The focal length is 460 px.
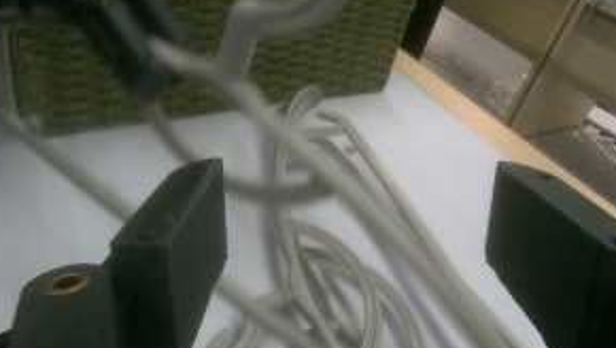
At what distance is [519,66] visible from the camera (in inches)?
91.87

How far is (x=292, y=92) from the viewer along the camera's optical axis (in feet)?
1.573

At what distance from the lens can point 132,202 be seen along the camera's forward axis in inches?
13.21

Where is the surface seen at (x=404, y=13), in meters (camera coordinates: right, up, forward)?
(0.105, 0.174, 0.493)

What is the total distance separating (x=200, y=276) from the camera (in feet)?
0.263

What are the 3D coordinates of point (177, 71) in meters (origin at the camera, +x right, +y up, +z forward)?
(-0.055, 0.044, 0.196)

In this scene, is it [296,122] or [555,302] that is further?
[296,122]

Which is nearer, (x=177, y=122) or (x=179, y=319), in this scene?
(x=179, y=319)

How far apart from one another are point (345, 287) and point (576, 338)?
0.822 ft

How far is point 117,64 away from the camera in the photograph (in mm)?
192

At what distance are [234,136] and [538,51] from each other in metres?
1.648

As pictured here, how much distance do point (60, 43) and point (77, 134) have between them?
0.079 m

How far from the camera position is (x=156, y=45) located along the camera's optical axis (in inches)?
7.50

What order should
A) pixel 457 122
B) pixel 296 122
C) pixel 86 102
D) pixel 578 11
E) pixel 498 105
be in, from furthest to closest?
1. pixel 498 105
2. pixel 578 11
3. pixel 457 122
4. pixel 296 122
5. pixel 86 102

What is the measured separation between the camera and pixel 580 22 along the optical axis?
1.547m

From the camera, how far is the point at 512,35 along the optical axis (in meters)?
1.781

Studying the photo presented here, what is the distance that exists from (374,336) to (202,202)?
9.13 inches
